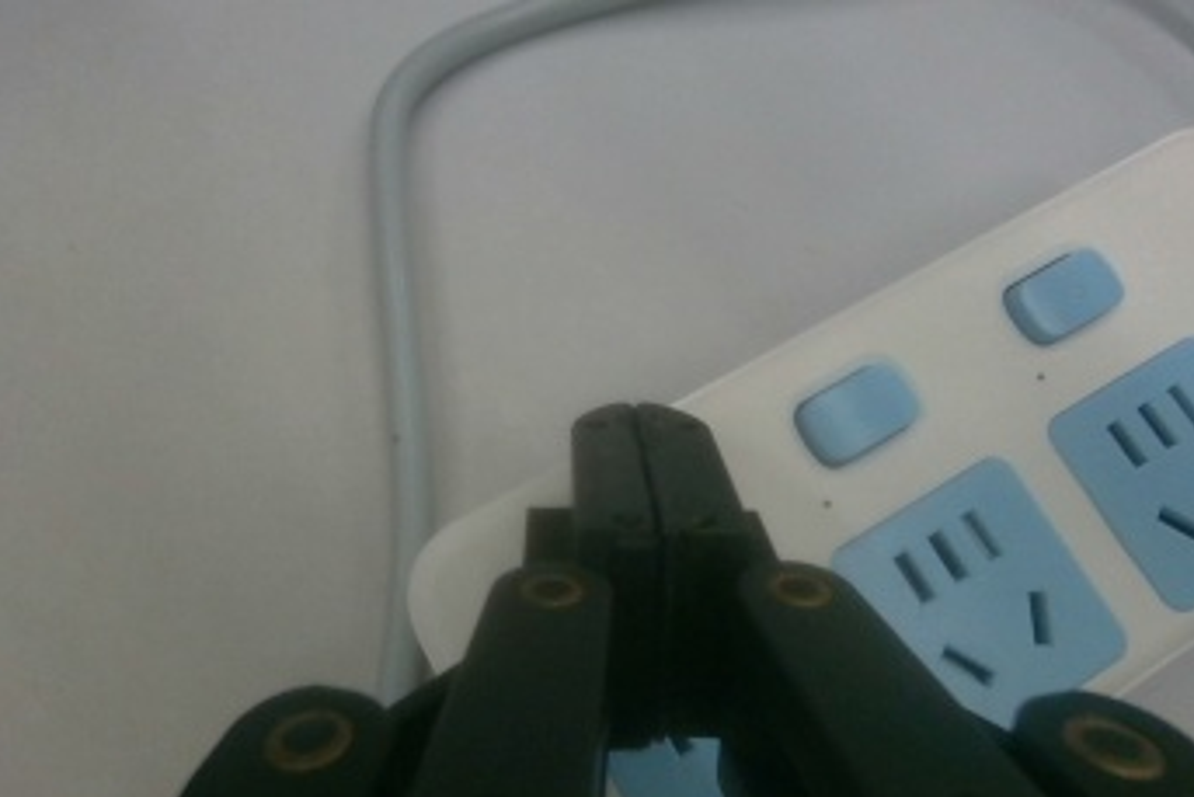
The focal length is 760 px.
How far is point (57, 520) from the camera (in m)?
0.14
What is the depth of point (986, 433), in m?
0.12
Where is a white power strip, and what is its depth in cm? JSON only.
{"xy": [945, 419], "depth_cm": 11.9}
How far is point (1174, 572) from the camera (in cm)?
11.4
